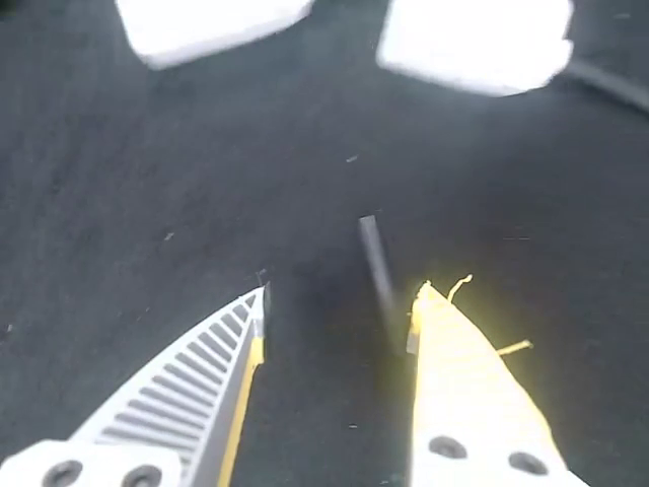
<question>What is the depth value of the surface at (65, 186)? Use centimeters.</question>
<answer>15 centimeters</answer>
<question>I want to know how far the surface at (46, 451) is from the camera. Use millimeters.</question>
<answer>71 millimeters</answer>
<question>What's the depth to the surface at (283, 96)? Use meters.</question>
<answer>0.15 meters</answer>
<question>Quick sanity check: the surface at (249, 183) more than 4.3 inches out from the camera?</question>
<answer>Yes</answer>
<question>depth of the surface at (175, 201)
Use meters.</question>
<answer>0.15 meters</answer>
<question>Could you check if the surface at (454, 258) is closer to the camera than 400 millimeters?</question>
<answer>Yes</answer>
